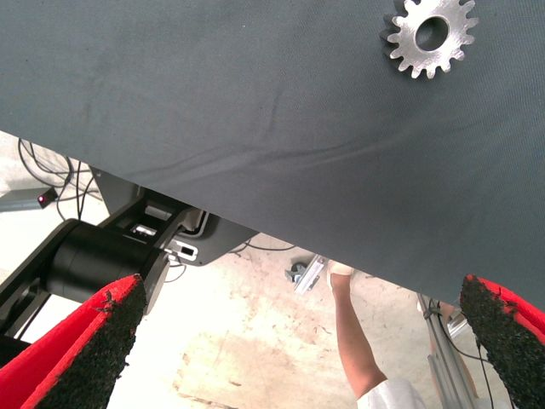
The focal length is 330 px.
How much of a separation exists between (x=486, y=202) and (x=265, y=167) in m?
0.159

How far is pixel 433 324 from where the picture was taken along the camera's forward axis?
38.93 inches

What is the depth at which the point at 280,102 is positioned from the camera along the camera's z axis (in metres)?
0.207

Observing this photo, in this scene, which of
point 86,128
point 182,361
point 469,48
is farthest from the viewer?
point 182,361

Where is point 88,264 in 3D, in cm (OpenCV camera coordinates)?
(-27.7, 8.0, 48.1)

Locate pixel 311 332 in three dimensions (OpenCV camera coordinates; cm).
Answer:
(18.0, 62.4, 167.6)

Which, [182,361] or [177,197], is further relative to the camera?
[182,361]

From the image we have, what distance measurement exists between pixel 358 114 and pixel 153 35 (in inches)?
5.18

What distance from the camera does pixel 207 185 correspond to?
243 mm

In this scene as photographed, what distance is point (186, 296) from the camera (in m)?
1.611

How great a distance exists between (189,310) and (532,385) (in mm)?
1737

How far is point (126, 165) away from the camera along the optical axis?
9.44 inches

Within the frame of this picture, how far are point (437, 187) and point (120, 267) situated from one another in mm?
448

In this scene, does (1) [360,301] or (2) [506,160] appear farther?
(1) [360,301]

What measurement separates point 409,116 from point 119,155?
0.199 metres

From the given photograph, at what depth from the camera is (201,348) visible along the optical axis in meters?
1.837

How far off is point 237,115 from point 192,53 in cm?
4.4

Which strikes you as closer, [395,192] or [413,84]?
[413,84]

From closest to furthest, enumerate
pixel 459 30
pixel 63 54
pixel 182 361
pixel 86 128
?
pixel 459 30
pixel 63 54
pixel 86 128
pixel 182 361

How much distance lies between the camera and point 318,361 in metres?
1.804

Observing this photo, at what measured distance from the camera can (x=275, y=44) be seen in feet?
0.619

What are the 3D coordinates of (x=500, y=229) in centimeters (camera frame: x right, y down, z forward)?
(16.7, 1.4, 24.2)

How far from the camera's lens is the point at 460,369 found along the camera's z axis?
85.3 centimetres
